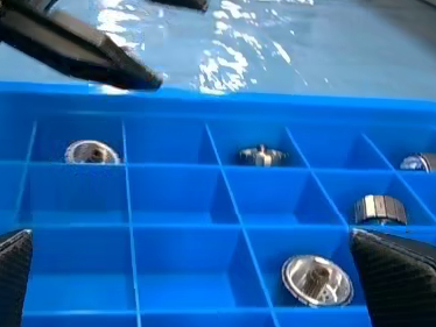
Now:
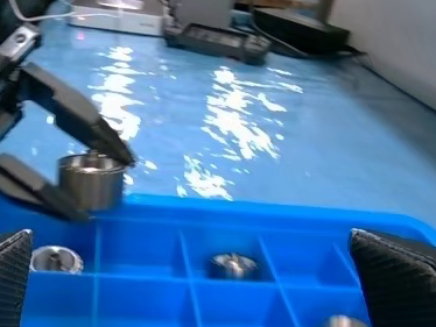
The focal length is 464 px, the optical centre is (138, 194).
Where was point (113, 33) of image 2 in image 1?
out of view
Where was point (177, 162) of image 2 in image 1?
[191, 71]
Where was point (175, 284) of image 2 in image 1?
[208, 170]
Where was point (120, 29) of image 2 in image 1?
out of view
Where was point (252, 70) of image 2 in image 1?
out of view
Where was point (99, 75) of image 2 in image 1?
out of view
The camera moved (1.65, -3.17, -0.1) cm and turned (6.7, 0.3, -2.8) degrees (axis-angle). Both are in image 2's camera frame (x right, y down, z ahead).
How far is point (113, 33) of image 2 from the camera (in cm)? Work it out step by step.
Match in image 1: out of view, so can't triangulate
Depth by eye ≈ 91.8 cm
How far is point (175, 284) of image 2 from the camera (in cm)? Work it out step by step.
Match in image 1: (208, 170)
Lens distortion: small
With the camera's turn undone = (208, 170) rotated by (-6.7, -0.3, 2.8) degrees = (205, 228)
Shift in y = 228 − 284 = -56 px
Pixels from centre = 228 − 194 = 34 px
Depth = (focal length × move down − pixels from centre × move ahead) / shift = (464 × (-3.17) − 34 × (-0.1)) / (-56) = (-1470.88 − (-3.4)) / (-56) = -1467.48 / (-56) = 26.2 cm
